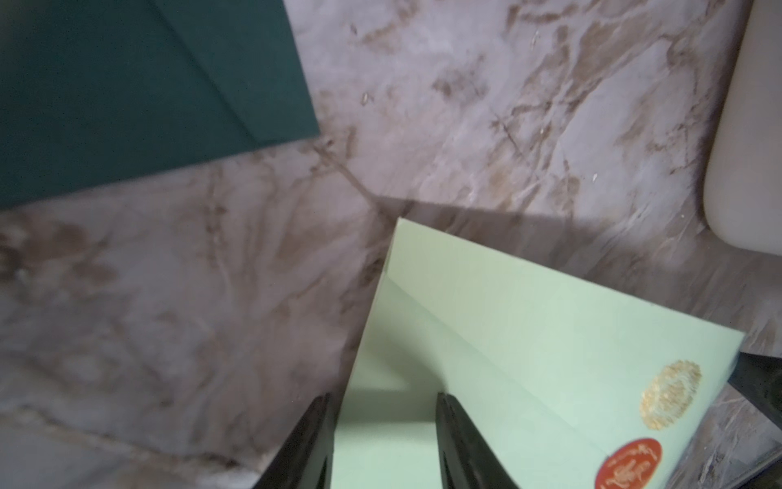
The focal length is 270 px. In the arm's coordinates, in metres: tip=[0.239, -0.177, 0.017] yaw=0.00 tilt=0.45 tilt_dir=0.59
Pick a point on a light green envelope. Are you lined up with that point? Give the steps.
Light green envelope: pixel (547, 350)
Going straight down, the gripper lands at: (381, 396)
Error right in the image ≈ 0.071 m
Error up in the image ≈ 0.007 m
Image right, in the arm's axes = (cos(yaw), sin(yaw)) = (cos(0.00), sin(0.00)) = (1.000, 0.000)
Image up, in the arm's axes = (-sin(yaw), cos(yaw)) = (0.000, 1.000)
Move = error right × image right + error up × image up = 0.071 × (1.000, 0.000) + 0.007 × (0.000, 1.000) = (0.071, 0.007) m
Goal = tip + move = (0.239, -0.177) + (0.071, 0.007) = (0.310, -0.170) m
Length of the move = √(0.071² + 0.007²) = 0.071 m
Lined up (within 0.02 m)? 0.071 ≥ 0.02, so no
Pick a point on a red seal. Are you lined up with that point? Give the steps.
Red seal: pixel (625, 471)
Going straight down, the gripper lands at: (381, 396)
Error right in the image ≈ 0.133 m
Error up in the image ≈ -0.070 m
Image right, in the arm's axes = (cos(yaw), sin(yaw)) = (cos(0.00), sin(0.00)) = (1.000, 0.000)
Image up, in the arm's axes = (-sin(yaw), cos(yaw)) = (0.000, 1.000)
Move = error right × image right + error up × image up = 0.133 × (1.000, 0.000) + (-0.070) × (0.000, 1.000) = (0.133, -0.070) m
Goal = tip + move = (0.239, -0.177) + (0.133, -0.070) = (0.372, -0.247) m
Length of the move = √(0.133² + (-0.070)²) = 0.150 m
Lined up (within 0.02 m)? 0.150 ≥ 0.02, so no
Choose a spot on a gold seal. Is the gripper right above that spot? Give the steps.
Gold seal: pixel (666, 398)
Going straight down, the gripper lands at: (381, 396)
Error right in the image ≈ 0.158 m
Error up in the image ≈ -0.035 m
Image right, in the arm's axes = (cos(yaw), sin(yaw)) = (cos(0.00), sin(0.00)) = (1.000, 0.000)
Image up, in the arm's axes = (-sin(yaw), cos(yaw)) = (0.000, 1.000)
Move = error right × image right + error up × image up = 0.158 × (1.000, 0.000) + (-0.035) × (0.000, 1.000) = (0.158, -0.035) m
Goal = tip + move = (0.239, -0.177) + (0.158, -0.035) = (0.397, -0.212) m
Length of the move = √(0.158² + (-0.035)²) = 0.162 m
Lined up (within 0.02 m)? 0.162 ≥ 0.02, so no
